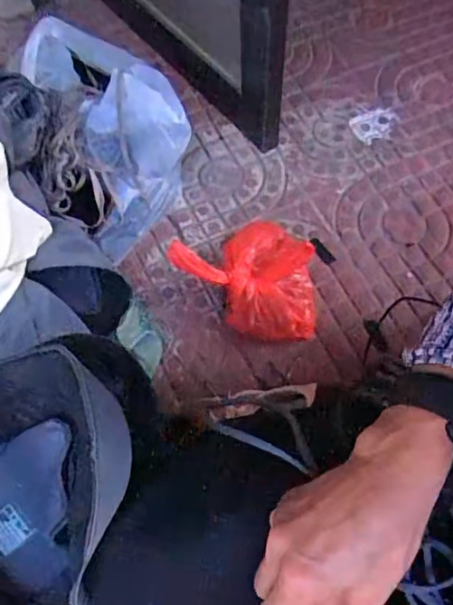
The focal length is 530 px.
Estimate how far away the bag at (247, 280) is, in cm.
83.9
